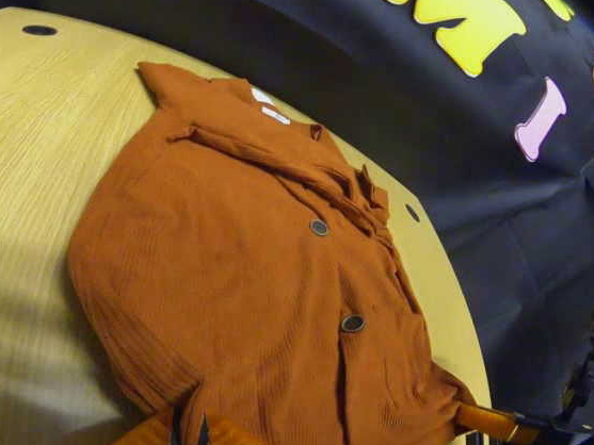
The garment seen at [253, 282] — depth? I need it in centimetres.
Approximately 26.3 cm.
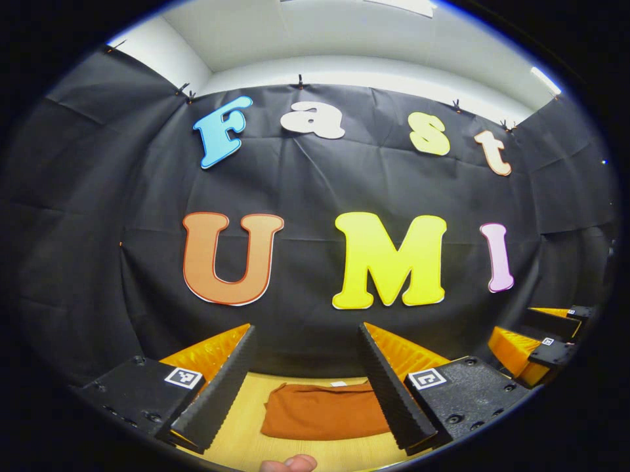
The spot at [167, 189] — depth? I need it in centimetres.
Approximately 63.1 cm.
